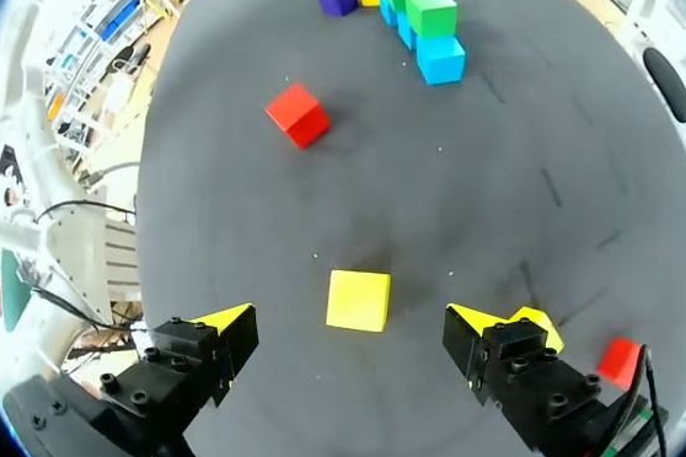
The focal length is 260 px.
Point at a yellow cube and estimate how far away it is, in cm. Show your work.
Location: (358, 302)
Endpoints: (328, 297), (387, 303)
Apparent span = √((387 − 328)² + (303 − 297)²) = 59 px
True span ≈ 3.0 cm
Distance from the camera = focal length × true span ÷ apparent span = 260 × 3.0 ÷ 59 = 13.2 cm
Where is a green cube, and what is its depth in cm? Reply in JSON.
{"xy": [432, 11], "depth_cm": 12.9}
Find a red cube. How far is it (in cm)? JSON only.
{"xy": [295, 109], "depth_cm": 16.0}
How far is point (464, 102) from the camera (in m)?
0.171
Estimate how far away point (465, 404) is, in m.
0.128
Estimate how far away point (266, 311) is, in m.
0.166
